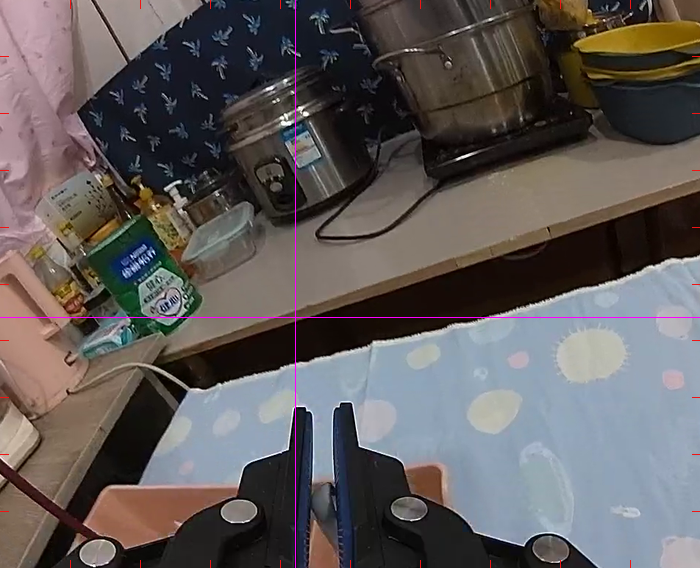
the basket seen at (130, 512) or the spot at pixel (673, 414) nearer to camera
The basket seen at (130, 512).
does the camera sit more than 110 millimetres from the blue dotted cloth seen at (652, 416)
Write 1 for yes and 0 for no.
1
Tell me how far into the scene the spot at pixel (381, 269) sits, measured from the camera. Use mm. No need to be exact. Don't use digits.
Five hundred sixty-five millimetres.
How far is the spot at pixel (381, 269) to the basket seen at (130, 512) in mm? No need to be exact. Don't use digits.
Four hundred nineteen millimetres.
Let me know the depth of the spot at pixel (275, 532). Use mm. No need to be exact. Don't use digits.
Seventy millimetres.
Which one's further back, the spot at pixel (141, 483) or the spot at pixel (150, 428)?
The spot at pixel (150, 428).
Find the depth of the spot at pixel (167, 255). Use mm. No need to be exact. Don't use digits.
Seven hundred four millimetres.
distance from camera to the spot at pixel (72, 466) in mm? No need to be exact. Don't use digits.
Four hundred forty millimetres.
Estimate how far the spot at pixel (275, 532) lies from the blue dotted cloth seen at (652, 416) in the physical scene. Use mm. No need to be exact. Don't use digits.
Two hundred ninety-eight millimetres.
